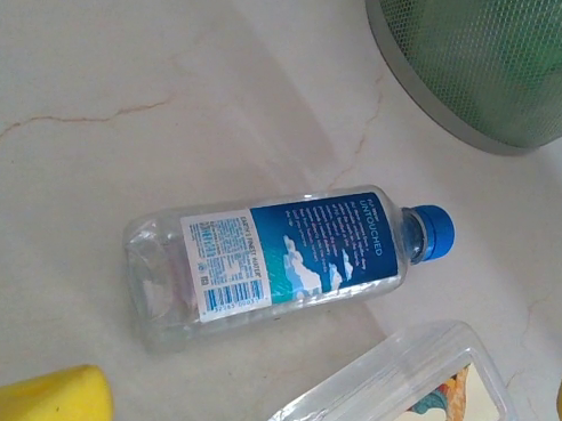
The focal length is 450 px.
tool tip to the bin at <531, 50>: 247 millimeters.
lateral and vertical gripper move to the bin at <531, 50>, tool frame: 118 millimeters to the right, then 49 millimeters up.
